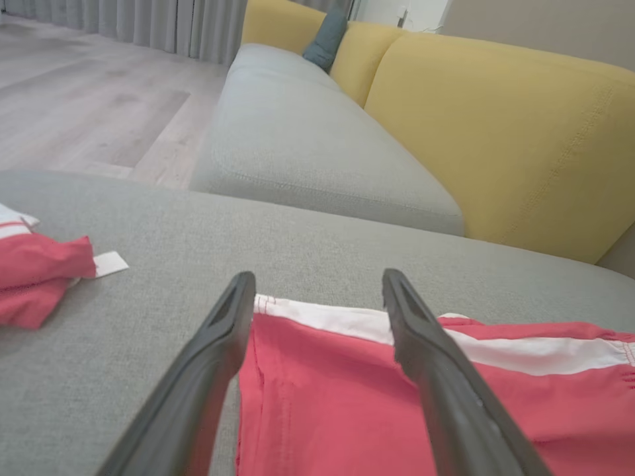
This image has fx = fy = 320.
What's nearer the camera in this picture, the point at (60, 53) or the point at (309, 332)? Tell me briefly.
The point at (309, 332), it seems.
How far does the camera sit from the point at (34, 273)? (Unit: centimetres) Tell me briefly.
The point at (34, 273) sits about 18.9 centimetres away.
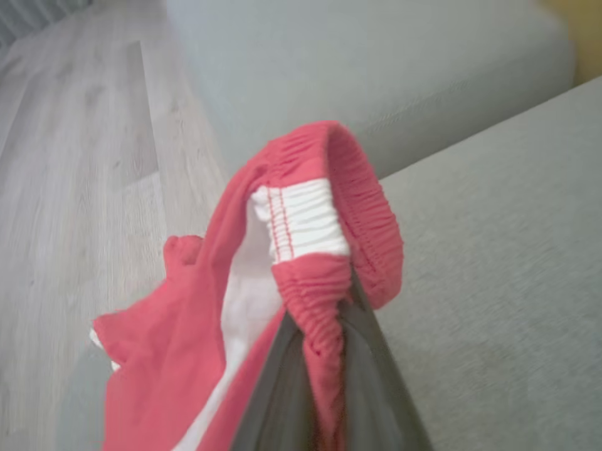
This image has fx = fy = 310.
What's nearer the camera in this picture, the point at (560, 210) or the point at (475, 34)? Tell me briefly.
The point at (560, 210), it seems.
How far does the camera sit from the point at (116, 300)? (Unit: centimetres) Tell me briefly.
The point at (116, 300) sits about 78.9 centimetres away.
